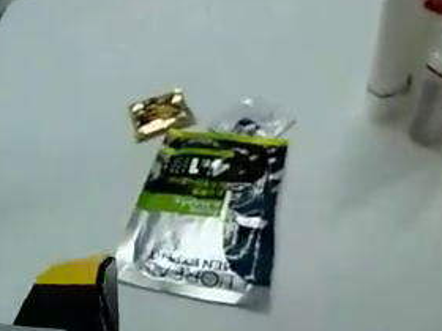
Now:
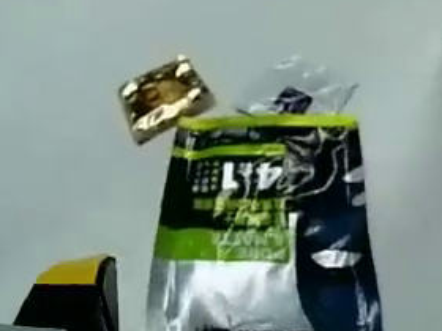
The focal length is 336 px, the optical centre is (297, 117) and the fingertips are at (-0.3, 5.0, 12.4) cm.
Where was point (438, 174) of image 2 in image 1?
[337, 183]
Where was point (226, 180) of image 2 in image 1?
[192, 168]
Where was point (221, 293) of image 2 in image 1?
[174, 233]
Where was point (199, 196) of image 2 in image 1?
[172, 175]
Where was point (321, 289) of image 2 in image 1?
[237, 238]
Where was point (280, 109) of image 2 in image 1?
[237, 131]
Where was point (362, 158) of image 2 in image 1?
[284, 166]
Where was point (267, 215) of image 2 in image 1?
[213, 190]
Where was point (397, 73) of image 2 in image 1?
[327, 115]
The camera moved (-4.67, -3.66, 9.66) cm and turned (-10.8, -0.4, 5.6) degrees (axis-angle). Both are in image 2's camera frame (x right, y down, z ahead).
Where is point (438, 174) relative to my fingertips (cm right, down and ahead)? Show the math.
In image 1: (337, 183)
Lens distortion: too large to triangulate
Estimated depth ≈ 18.8 cm
Right of the camera ≈ 8.5 cm
Down from the camera ≈ 3.4 cm
From the fingertips = (right, down, depth) - fingertips = (8.5, 3.4, 18.8) - (-0.3, 5.0, 12.4) = (8.8, -1.6, 6.4) cm
Between the fingers? no
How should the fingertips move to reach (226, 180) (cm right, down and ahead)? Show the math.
In image 1: (192, 168)
Lens distortion: small
Corrected for the turn = (192, 168) rotated by (10.8, 0.4, -5.6) degrees = (198, 114)
Shift in y = 114 - 180 = -66 px
Pixels from centre = 114 - 117 = -3 px
Depth = (focal length × move down - pixels from centre × move ahead) / shift = (336 × (-3.66) - (-3) × 9.66) / (-66) = (-1229.76 - (-28.98)) / (-66) = -1200.78 / (-66) = 18.2 cm
Right of the camera = (x - centre x) × depth / focal length = (226 - 297) × 18.2 / 336 = -3.8 cm
Down from the camera = (y - centre y) × depth / focal length = (180 - 117) × 18.2 / 336 = 3.4 cm
From the fingertips = (right, down, depth) - fingertips = (-3.8, 3.4, 18.2) - (-0.3, 5.0, 12.4) = (-3.5, -1.6, 5.8) cm
Between the fingers? no
